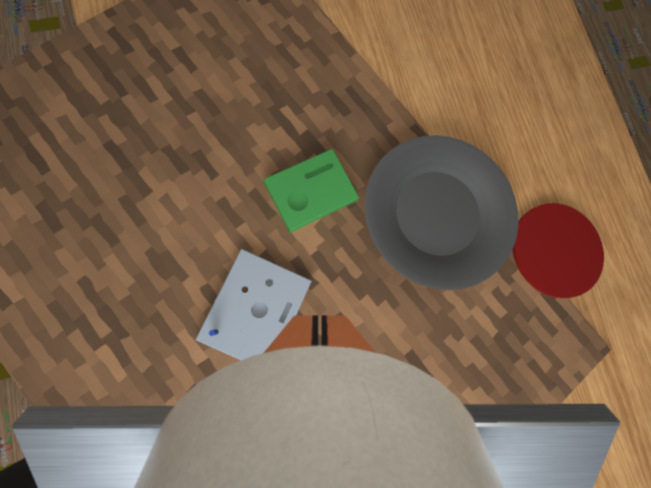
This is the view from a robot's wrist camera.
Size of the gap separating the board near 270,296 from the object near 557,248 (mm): 191
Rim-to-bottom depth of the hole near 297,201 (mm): 3
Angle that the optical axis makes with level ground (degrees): 77
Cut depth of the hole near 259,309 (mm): 5
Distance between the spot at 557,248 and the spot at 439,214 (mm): 118
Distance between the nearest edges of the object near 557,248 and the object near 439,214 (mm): 12
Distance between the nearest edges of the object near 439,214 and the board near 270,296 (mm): 62
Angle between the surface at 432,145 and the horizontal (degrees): 15
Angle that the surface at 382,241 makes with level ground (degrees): 14
